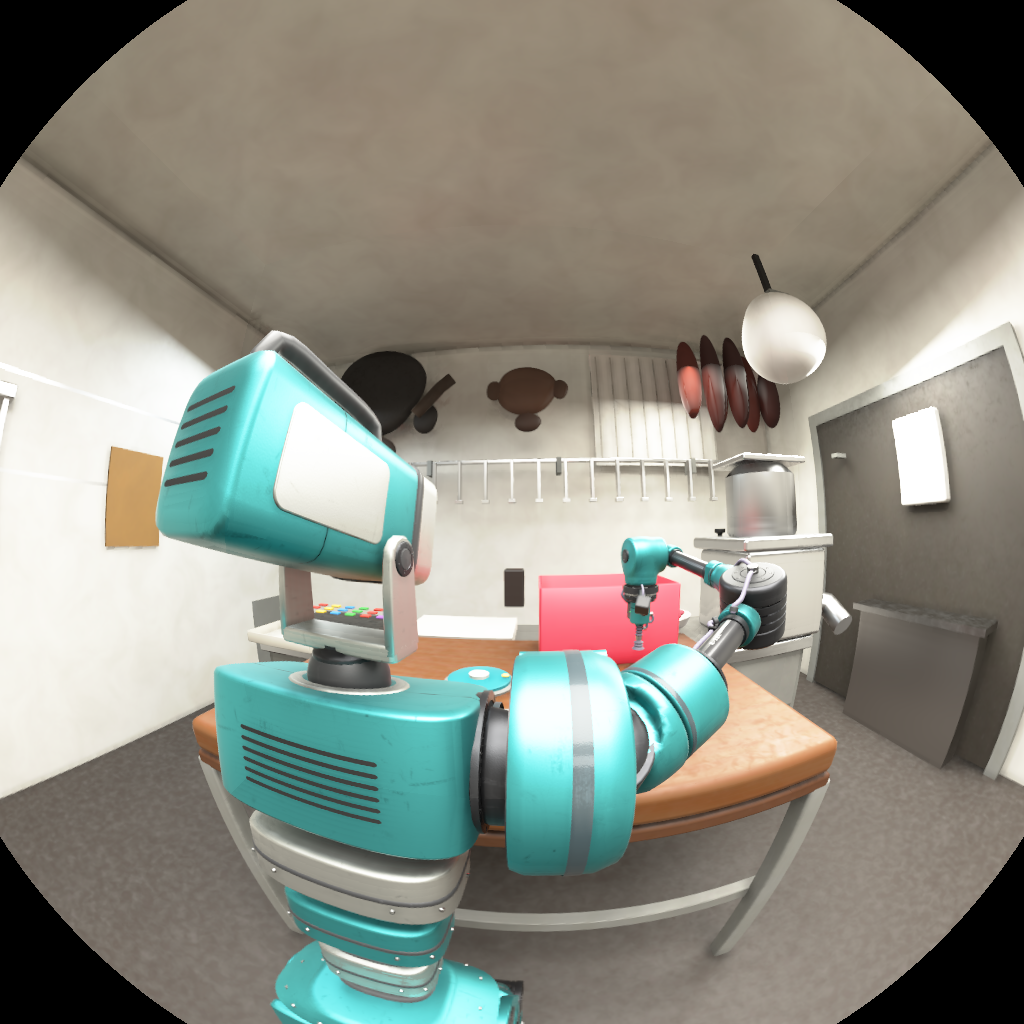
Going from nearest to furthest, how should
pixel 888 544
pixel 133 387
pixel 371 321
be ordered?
pixel 133 387, pixel 888 544, pixel 371 321

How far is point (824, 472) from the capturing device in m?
2.21

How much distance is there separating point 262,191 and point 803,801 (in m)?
3.17

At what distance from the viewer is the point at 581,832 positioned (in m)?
0.14

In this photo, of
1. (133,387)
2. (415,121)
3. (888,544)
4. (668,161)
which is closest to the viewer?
(415,121)

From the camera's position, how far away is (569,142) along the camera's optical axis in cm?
110.0

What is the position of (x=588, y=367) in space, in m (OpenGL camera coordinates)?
(0.744, 1.405, -3.314)

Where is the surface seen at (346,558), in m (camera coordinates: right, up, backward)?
(-0.103, -0.029, -0.211)

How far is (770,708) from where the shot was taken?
62.1cm

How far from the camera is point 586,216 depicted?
1.64 meters

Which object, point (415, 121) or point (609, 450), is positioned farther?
point (609, 450)

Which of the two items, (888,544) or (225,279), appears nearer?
(888,544)

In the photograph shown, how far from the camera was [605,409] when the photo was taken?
3210mm

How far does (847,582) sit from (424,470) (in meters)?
3.79

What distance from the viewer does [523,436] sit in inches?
130.61

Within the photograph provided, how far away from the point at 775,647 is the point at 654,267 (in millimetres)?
2469

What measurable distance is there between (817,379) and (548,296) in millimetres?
2416

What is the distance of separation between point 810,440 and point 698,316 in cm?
148.3

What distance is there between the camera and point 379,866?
6.36 inches

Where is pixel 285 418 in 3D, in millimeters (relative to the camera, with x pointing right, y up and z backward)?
(-114, 47, -155)

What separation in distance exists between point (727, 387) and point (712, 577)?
2818 mm

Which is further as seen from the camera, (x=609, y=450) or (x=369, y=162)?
(x=609, y=450)

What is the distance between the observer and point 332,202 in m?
1.36
